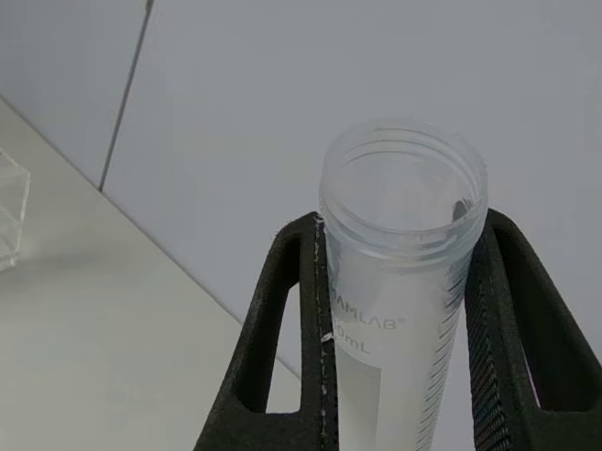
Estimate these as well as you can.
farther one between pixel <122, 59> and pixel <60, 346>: pixel <122, 59>
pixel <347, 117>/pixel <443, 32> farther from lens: pixel <347, 117>
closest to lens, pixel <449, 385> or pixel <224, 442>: pixel <224, 442>
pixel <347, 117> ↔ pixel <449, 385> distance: 6.7 in
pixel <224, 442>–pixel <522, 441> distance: 2.0 in
